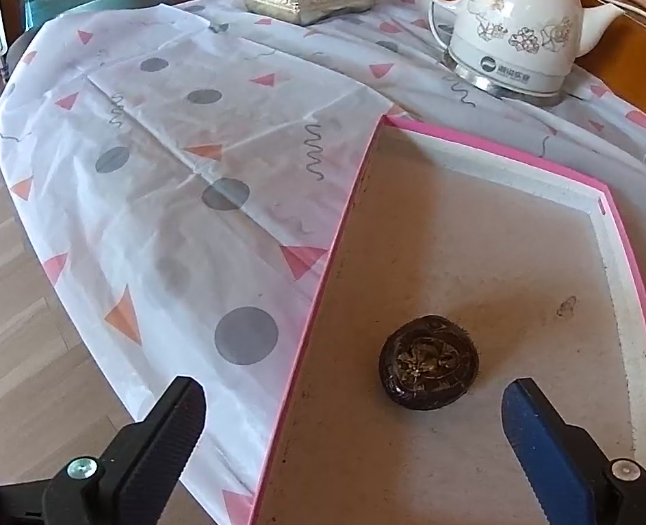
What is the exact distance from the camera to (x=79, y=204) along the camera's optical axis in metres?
0.261

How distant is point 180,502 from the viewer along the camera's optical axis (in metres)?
0.593

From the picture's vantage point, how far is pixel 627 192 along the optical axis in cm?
31.3

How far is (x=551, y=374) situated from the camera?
0.642 ft

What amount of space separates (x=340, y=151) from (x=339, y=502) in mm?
239

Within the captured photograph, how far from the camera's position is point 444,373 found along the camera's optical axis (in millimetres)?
169

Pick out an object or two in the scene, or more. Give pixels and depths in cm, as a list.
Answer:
- tray [639, 335]: 19.4 cm

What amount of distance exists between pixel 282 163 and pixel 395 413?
18.6 cm

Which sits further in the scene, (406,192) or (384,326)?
(406,192)

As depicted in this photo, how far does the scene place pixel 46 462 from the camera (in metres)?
0.591

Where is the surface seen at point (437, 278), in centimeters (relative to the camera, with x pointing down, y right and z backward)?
(0.9, 6.4, -23.1)

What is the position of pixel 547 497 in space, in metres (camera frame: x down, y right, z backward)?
(0.053, 0.049, -0.074)

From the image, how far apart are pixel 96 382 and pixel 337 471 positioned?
0.720 metres

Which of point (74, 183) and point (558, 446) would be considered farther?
point (74, 183)

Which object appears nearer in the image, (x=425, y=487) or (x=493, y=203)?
(x=425, y=487)

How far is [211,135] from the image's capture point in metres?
0.307

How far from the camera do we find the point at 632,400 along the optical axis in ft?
0.598

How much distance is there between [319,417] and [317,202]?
0.458 ft
